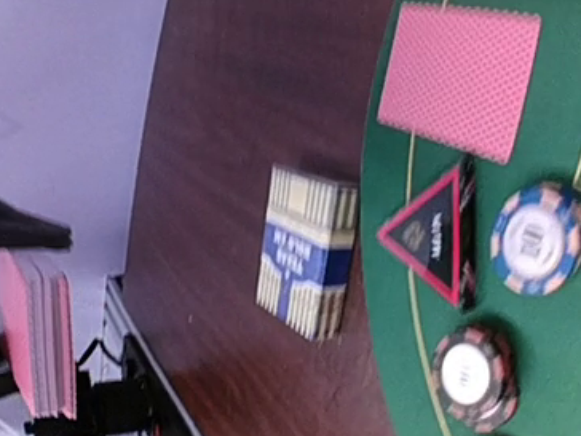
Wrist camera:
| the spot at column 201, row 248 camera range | 0.478m |
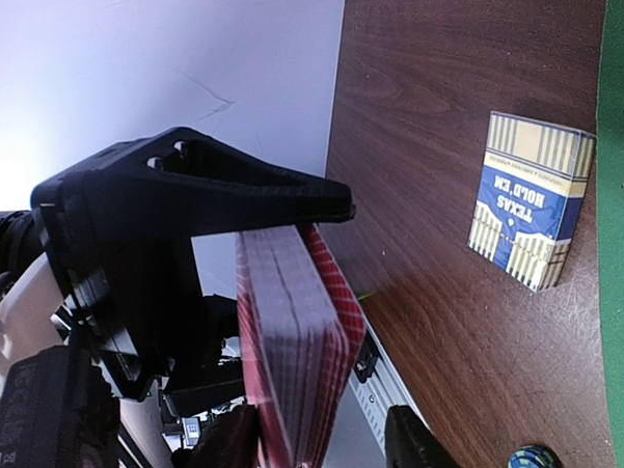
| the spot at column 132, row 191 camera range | 0.089m |
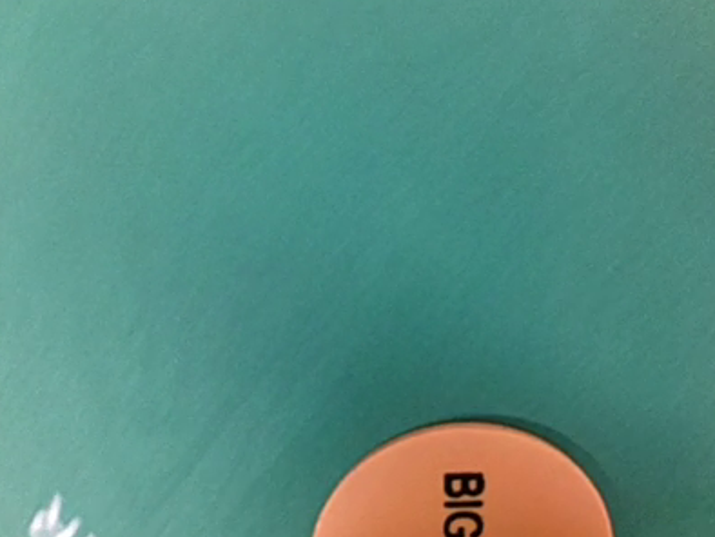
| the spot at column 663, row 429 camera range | 0.087m |
